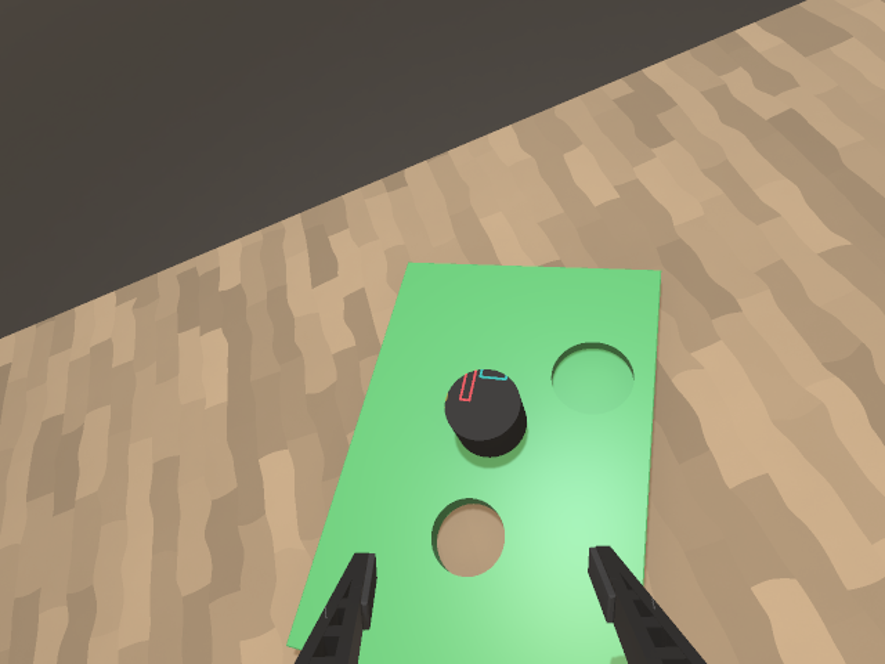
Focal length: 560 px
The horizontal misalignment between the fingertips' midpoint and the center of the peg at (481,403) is 3.1 in.
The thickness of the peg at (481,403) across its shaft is 1.4 in.
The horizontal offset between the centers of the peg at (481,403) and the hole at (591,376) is 2.1 in.
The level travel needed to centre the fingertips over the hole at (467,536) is 1.4 in.
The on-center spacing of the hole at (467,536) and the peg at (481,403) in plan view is 2.1 in.
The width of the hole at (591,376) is 1.5 in.
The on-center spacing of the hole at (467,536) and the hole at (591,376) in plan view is 3.7 in.
